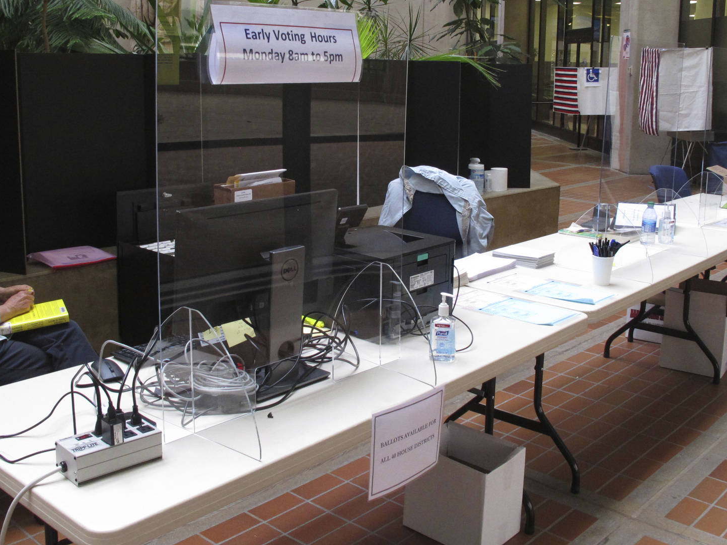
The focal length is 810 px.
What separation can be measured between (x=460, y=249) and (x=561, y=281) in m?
1.16

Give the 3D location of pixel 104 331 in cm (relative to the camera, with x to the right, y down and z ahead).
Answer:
(-126, 28, 394)

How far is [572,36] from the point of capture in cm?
1458

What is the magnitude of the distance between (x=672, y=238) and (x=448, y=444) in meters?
1.81

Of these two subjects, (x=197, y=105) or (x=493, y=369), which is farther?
(x=493, y=369)

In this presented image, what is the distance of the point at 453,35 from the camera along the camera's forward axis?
313 inches

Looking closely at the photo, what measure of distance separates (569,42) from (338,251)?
45.5 feet

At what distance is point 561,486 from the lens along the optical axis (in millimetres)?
3103

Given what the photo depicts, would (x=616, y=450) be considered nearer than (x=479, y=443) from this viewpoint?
No

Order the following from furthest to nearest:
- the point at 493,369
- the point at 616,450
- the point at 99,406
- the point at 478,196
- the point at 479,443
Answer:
1. the point at 478,196
2. the point at 616,450
3. the point at 479,443
4. the point at 493,369
5. the point at 99,406

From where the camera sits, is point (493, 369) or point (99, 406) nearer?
point (99, 406)

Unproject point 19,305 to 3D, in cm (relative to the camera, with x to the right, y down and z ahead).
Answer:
(-125, 12, 296)

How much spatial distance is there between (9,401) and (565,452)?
1.95 metres

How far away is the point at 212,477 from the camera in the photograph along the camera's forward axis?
5.43ft

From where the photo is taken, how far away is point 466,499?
2.60 m

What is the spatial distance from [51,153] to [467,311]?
2341 millimetres

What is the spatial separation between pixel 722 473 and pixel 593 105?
952cm

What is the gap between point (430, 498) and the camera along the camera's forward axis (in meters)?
2.71

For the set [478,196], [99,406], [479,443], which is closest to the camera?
[99,406]

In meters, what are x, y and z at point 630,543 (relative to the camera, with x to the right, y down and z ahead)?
(0.90, 0.91, 2.72)

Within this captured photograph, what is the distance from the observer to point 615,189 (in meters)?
4.01

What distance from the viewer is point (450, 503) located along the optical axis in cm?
266

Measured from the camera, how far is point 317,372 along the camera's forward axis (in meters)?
2.14
